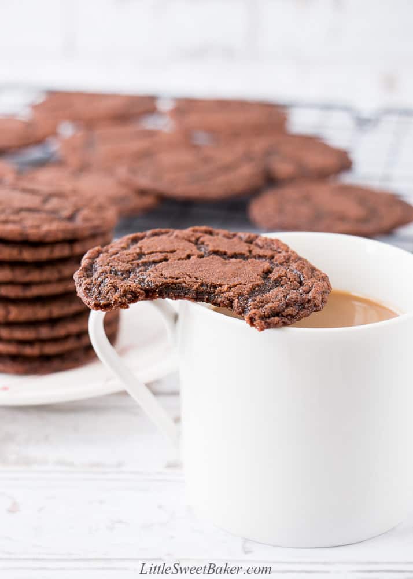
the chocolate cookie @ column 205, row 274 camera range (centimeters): 35
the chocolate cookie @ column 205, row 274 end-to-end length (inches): 3
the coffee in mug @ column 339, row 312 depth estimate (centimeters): 38
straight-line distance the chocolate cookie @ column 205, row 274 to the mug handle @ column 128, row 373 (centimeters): 5
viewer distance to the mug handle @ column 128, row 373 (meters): 0.38
